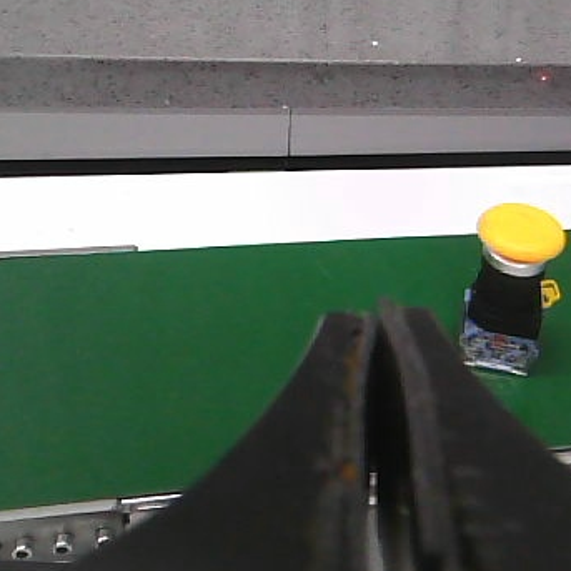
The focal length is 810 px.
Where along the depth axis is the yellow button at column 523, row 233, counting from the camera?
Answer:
About 36.2 centimeters
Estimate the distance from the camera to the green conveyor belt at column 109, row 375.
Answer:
About 36.0 centimeters
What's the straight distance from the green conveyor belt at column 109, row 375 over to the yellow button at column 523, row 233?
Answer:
About 19.3 centimeters
